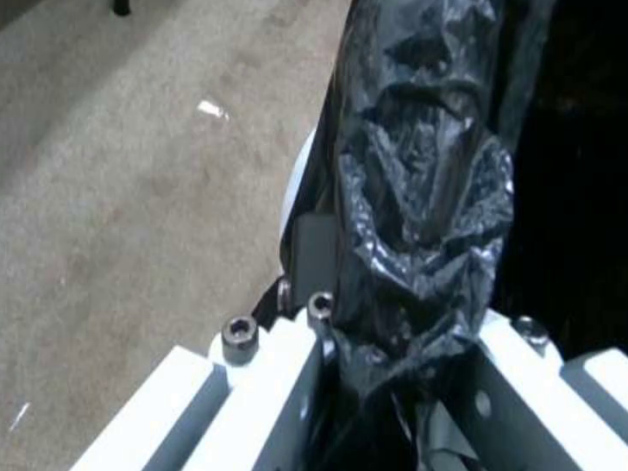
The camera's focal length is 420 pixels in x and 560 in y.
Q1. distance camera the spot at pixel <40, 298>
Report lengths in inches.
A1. ~20in.

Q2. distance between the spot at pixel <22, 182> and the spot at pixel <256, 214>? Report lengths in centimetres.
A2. ~31cm.

